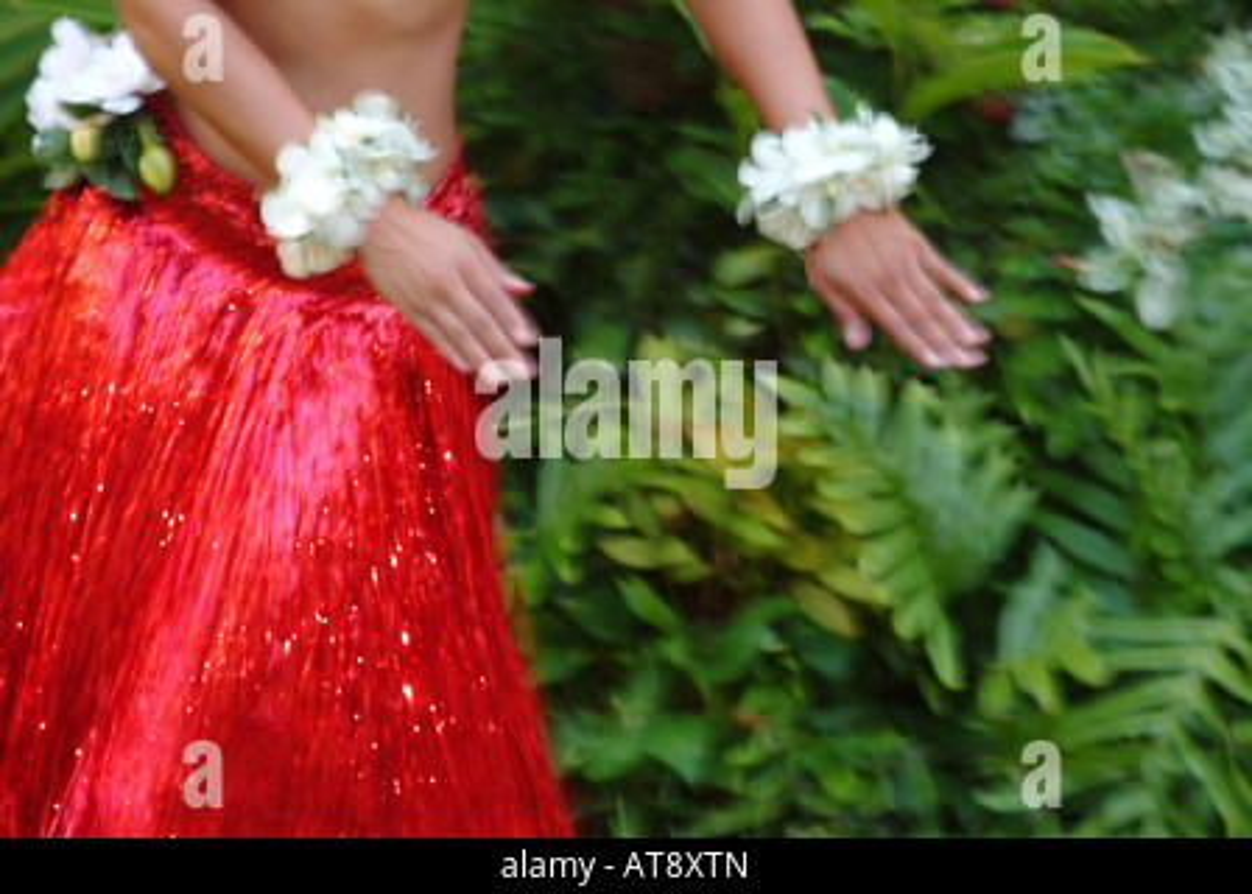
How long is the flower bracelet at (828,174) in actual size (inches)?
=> 5
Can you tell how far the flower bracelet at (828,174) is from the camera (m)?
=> 1.53
